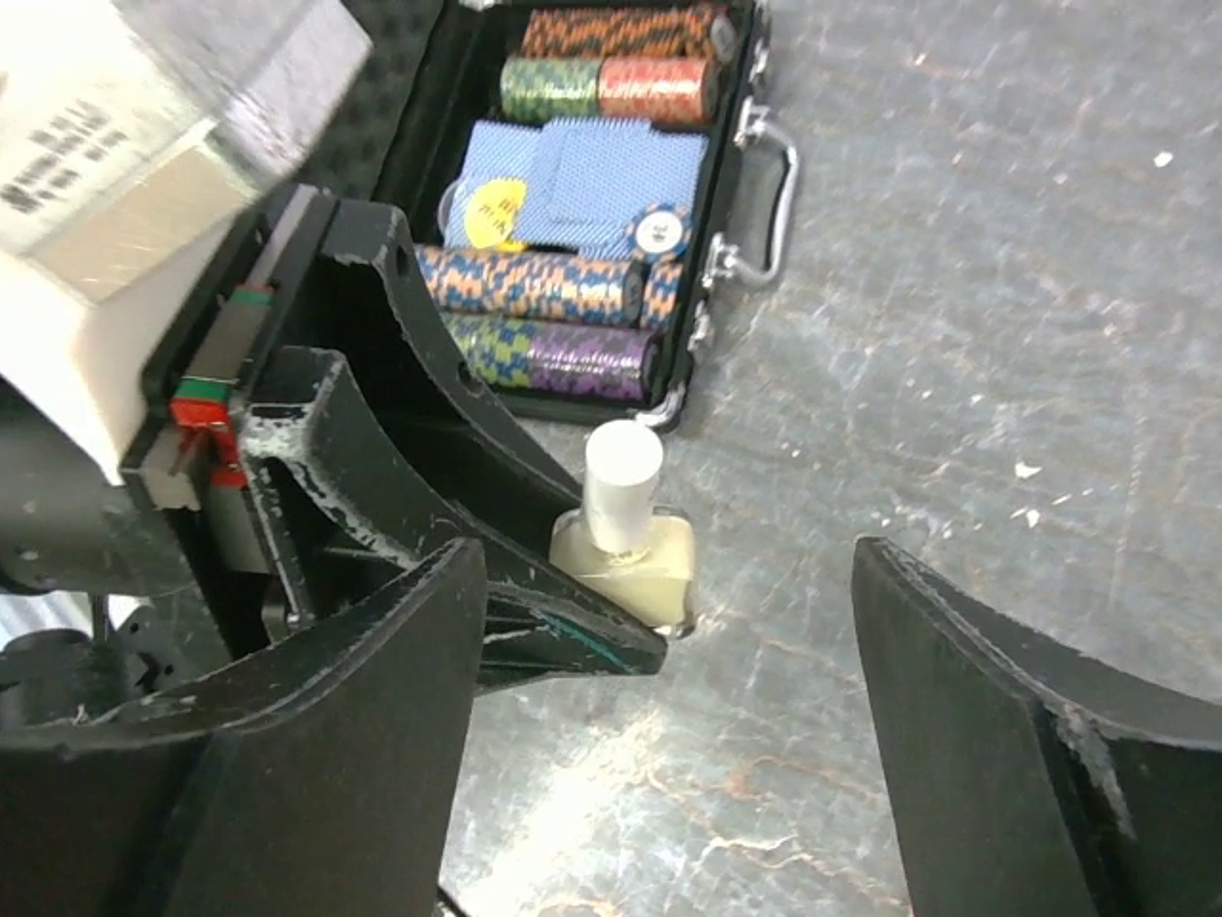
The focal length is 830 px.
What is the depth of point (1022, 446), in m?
0.427
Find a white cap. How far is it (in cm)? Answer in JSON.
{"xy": [625, 444], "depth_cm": 16.8}
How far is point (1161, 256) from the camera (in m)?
0.444
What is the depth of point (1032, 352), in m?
0.442
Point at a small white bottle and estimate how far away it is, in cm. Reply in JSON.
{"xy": [625, 543], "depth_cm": 18.5}
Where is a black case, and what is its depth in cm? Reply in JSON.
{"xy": [388, 157], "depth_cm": 53.3}
